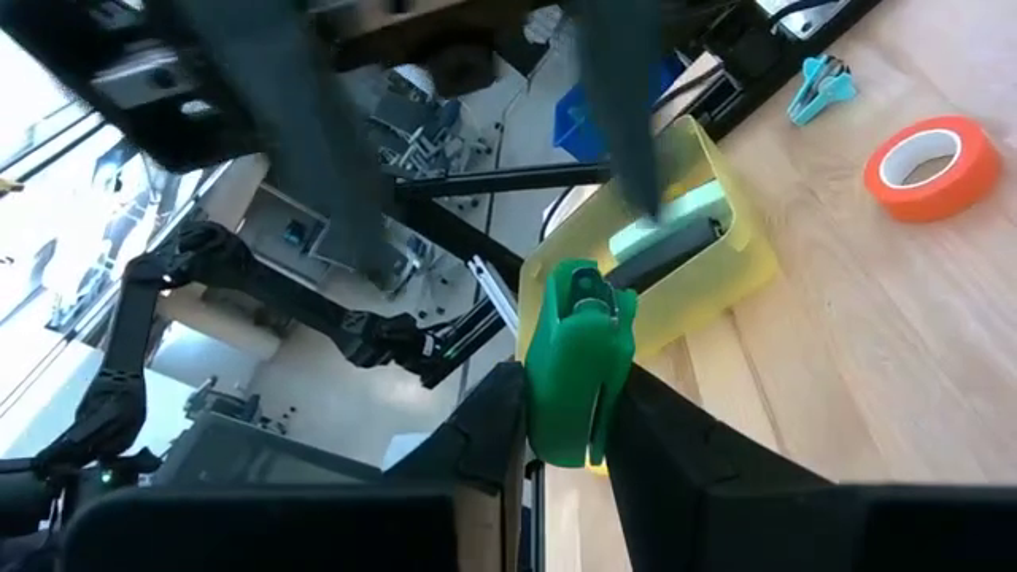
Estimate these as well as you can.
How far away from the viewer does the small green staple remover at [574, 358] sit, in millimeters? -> about 85mm
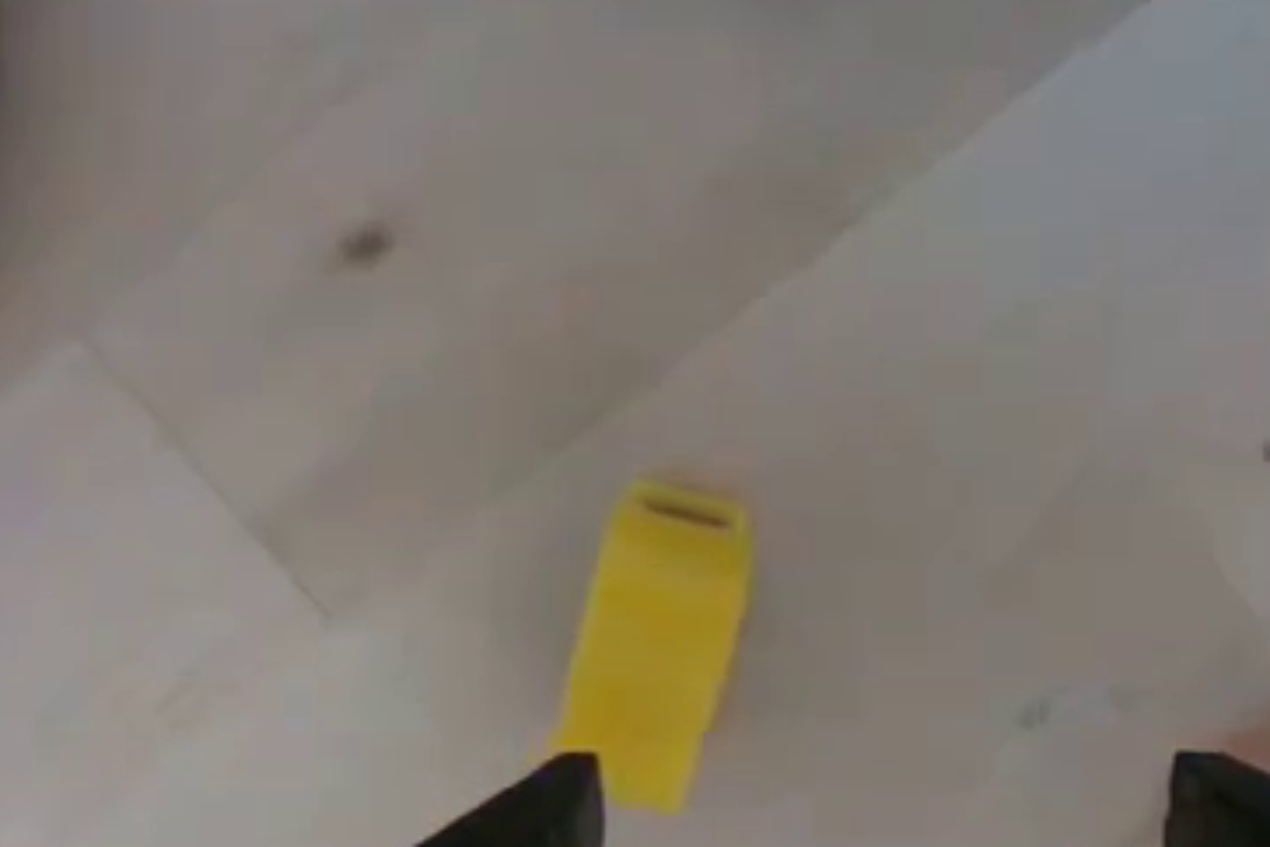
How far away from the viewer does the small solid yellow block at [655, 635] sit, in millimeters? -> about 122mm
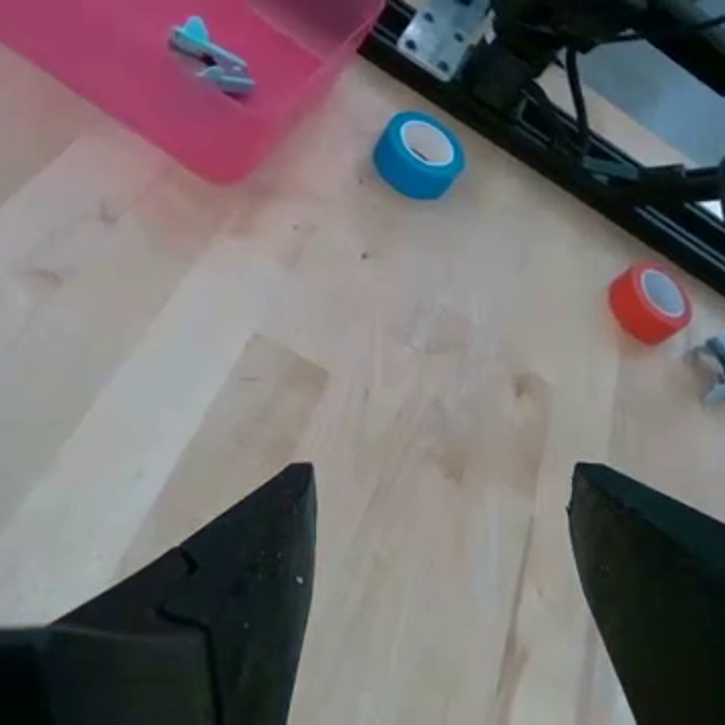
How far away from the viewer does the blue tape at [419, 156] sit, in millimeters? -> about 448mm
